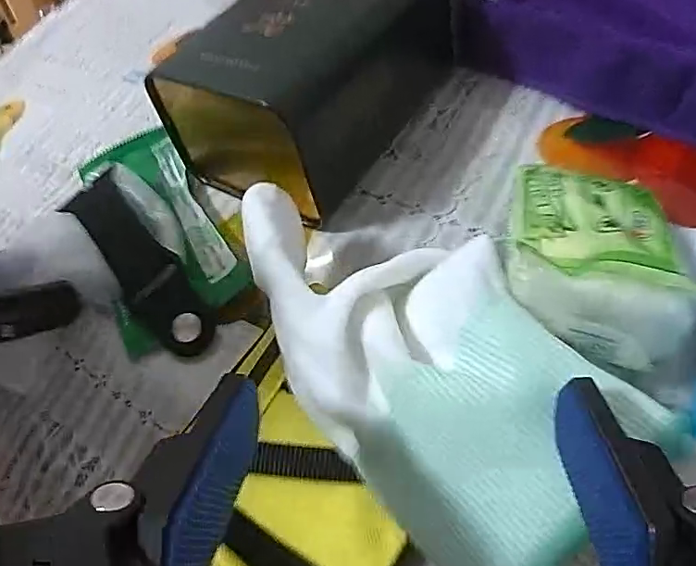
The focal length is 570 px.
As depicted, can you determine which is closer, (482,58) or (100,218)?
(100,218)

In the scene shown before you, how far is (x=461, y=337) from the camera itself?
0.440 feet

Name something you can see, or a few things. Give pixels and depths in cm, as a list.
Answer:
- purple towel (656, 8): 25.4 cm
- yellow pouch (304, 546): 14.8 cm

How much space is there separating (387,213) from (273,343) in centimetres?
7.4

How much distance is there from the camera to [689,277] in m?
0.134

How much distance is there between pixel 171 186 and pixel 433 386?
0.553 ft

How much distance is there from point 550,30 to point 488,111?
0.154ft

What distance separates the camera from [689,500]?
7.0 centimetres

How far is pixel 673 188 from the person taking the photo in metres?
0.202

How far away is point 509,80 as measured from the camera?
250 mm

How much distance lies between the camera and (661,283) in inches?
5.17

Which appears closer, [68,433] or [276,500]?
[276,500]

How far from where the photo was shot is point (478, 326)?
13.3 centimetres

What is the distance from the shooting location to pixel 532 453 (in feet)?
0.385

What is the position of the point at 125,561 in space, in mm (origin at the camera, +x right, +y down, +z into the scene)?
(-32, 40, 70)

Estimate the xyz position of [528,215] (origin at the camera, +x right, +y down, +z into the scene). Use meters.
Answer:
(0.051, -0.019, 0.156)

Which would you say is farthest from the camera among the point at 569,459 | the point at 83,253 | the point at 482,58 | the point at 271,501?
the point at 482,58

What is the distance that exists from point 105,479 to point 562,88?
0.803 feet
